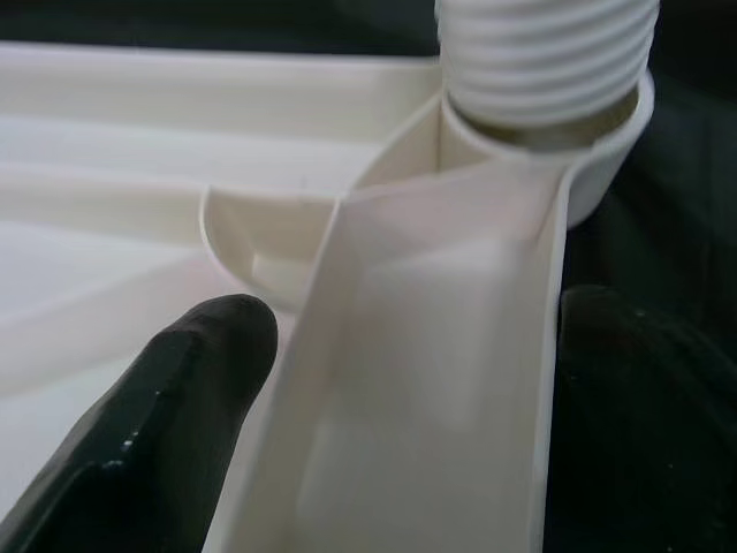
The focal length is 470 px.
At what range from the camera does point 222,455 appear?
7.5cm

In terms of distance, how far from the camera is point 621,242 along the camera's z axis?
133 millimetres

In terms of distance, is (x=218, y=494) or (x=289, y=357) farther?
(x=289, y=357)

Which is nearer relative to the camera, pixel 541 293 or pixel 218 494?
pixel 218 494

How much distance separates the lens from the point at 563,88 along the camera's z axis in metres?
0.106

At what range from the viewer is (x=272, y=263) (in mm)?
140

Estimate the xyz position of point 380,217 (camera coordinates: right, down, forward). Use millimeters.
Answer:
(2, -17, 125)

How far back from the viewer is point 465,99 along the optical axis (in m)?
0.120

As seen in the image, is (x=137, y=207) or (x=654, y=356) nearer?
(x=654, y=356)

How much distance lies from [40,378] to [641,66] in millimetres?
184

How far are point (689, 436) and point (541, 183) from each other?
0.066 metres

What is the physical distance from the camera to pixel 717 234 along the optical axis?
128 millimetres

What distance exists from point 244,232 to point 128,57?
0.085 metres

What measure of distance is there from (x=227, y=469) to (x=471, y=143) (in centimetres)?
9.2

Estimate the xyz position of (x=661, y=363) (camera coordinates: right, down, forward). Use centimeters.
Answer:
(4.1, 1.2, 6.6)

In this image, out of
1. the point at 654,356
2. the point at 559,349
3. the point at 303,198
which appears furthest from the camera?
the point at 303,198

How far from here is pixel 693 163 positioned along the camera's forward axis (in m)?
0.139

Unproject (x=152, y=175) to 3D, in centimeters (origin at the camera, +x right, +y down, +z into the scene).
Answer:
(-7.5, -3.6, 15.7)

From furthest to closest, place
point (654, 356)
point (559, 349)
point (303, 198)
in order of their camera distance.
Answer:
point (303, 198), point (559, 349), point (654, 356)

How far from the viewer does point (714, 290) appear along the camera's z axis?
0.120 meters

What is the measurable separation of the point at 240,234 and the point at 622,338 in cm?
10.3

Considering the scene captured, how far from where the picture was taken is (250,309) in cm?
9.3
